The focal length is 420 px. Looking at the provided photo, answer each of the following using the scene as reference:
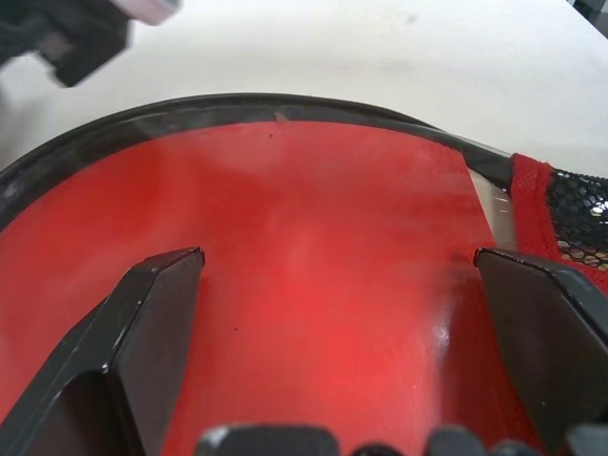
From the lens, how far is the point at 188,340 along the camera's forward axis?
86 millimetres

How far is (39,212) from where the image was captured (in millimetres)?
121

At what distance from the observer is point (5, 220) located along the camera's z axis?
0.120 m

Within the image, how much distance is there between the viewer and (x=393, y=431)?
84 millimetres

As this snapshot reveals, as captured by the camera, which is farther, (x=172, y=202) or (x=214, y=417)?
(x=172, y=202)

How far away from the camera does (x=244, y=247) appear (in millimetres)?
114

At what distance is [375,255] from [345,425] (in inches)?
1.73

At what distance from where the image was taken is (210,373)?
92 millimetres

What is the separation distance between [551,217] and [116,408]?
11.9 centimetres

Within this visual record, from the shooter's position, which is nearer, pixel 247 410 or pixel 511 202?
pixel 247 410

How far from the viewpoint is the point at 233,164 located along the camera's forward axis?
13.8 centimetres

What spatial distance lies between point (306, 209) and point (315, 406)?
0.057 metres

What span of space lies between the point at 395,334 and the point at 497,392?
25 millimetres

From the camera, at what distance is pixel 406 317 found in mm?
99

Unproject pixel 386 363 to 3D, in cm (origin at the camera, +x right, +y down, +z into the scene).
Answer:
(1.8, 3.1, 9.2)

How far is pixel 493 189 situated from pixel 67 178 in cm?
13.6

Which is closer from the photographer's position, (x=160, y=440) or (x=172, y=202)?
(x=160, y=440)

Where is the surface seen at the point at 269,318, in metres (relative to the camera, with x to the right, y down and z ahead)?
(-0.009, 0.022, 0.100)

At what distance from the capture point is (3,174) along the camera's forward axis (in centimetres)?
12.6

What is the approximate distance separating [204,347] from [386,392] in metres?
0.042

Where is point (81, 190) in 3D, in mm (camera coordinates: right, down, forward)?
(-70, -12, 127)
